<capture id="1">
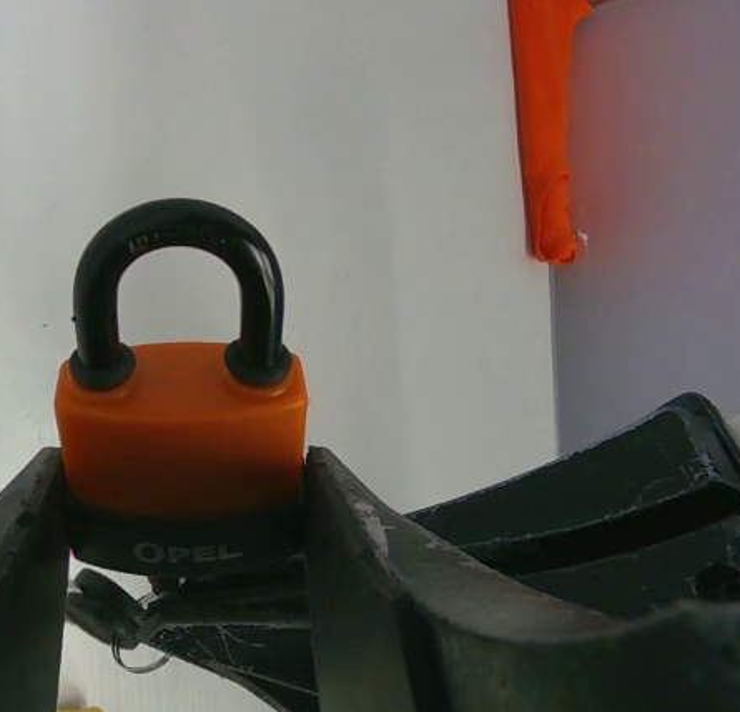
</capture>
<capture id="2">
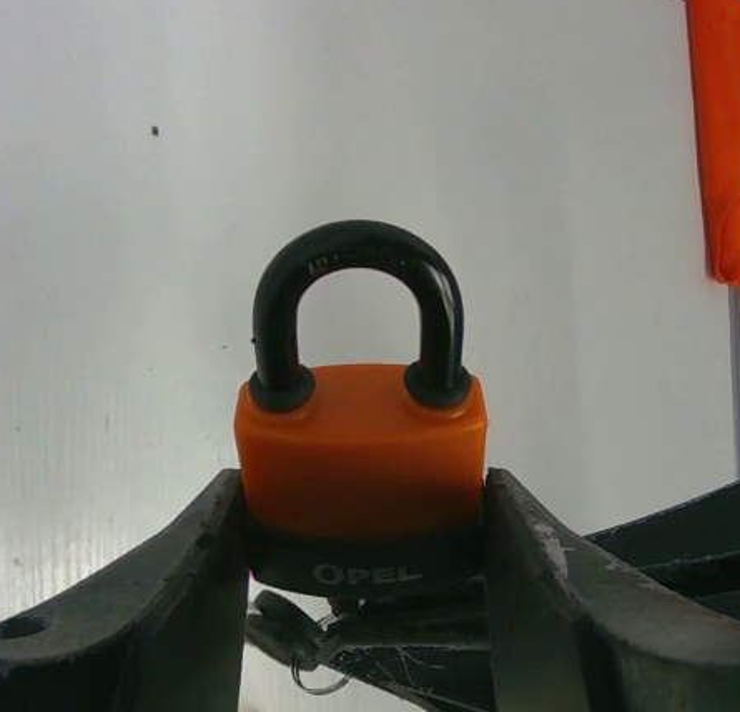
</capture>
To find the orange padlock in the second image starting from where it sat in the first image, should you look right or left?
Right
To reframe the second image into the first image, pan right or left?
Right
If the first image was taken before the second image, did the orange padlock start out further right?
No
